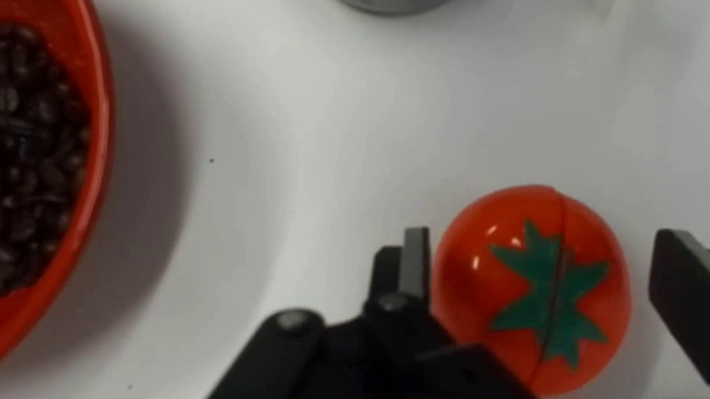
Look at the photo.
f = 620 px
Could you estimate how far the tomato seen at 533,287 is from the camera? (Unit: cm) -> 16.1 centimetres
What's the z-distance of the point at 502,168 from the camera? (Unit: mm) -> 211 millimetres
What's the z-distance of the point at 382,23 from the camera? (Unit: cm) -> 22.2 centimetres
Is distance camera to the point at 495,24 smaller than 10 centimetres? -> no
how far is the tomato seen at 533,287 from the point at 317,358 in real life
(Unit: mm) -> 75 millimetres
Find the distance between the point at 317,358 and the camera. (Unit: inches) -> 4.3 inches
